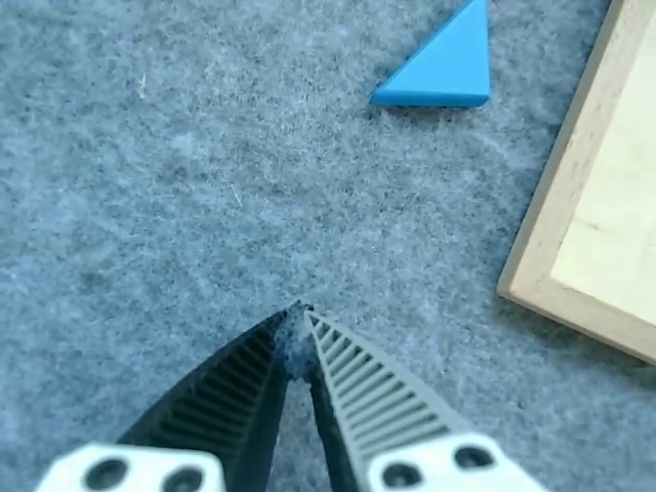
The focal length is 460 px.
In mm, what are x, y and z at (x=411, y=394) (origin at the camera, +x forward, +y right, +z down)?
(91, 16, 29)

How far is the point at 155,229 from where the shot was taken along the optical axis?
0.129m

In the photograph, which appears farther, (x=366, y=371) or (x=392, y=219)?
(x=392, y=219)

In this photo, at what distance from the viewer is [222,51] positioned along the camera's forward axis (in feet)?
0.442

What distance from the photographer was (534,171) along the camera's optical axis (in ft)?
0.456

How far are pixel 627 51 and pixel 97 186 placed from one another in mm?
156

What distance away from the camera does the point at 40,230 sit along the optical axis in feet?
0.417

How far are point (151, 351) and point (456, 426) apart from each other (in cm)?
8.4

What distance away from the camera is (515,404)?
0.133 metres

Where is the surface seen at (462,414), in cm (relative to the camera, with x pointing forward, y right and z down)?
(13.2, 3.8, 4.7)

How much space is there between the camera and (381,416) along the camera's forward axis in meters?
0.086

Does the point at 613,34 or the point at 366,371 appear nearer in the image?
the point at 366,371

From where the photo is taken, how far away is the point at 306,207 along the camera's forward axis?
0.133 m

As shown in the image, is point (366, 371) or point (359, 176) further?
point (359, 176)

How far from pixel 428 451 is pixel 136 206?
99 mm

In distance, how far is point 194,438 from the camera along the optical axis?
0.083 metres

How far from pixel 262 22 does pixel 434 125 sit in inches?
2.31
